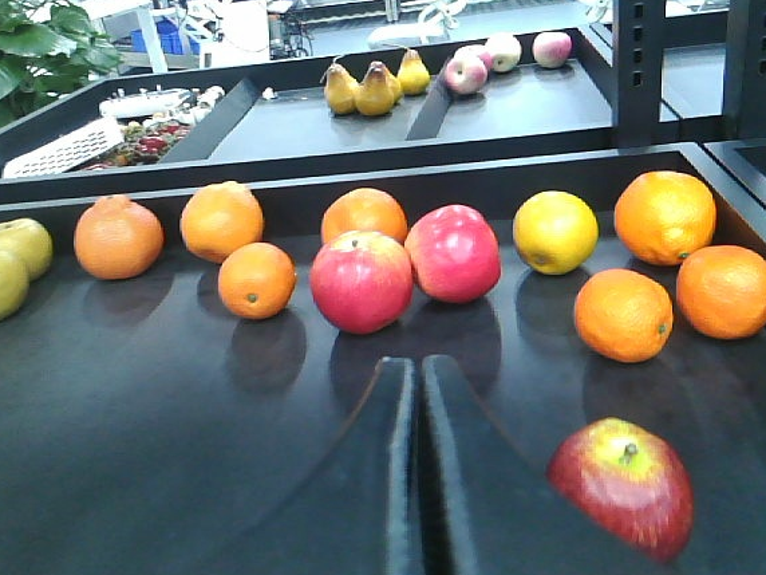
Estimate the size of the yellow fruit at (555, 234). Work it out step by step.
True size: about 8.3 cm
Opposite edges: (555, 190), (555, 274)
Size in the image = 274 - 190 = 84 px
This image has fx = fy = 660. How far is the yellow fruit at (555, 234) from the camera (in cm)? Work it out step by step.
Distance = focal length * true size / size in the image = 660 * 8.3 / 84 = 65.2 cm
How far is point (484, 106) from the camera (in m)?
1.29
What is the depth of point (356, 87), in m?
1.31
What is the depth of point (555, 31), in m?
1.50
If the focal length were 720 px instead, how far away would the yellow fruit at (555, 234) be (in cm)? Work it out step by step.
Distance = focal length * true size / size in the image = 720 * 8.3 / 84 = 71.1 cm
